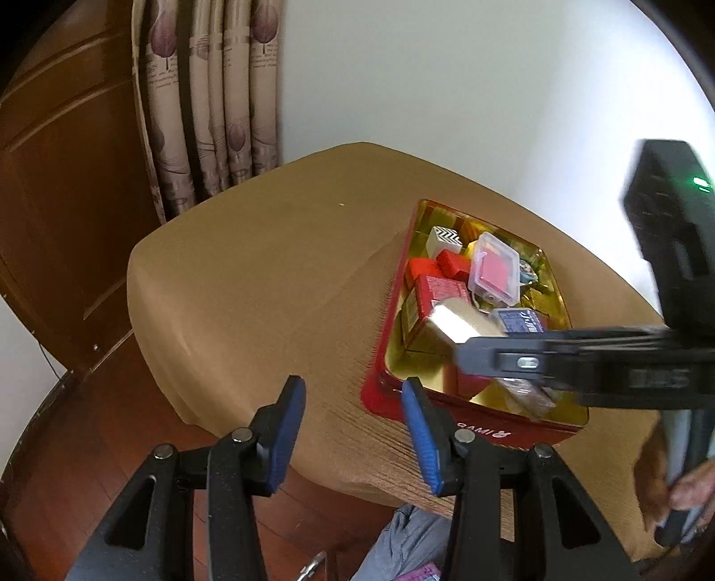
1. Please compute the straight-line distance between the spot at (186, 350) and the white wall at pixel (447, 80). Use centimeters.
67.6 cm
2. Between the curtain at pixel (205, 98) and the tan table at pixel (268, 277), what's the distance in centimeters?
62.4 cm
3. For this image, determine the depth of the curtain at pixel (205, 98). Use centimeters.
48.5 cm
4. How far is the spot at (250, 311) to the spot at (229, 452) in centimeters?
20.3 cm
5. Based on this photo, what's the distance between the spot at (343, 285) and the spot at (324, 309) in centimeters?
3.9 cm
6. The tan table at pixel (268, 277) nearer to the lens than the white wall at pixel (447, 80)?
Yes
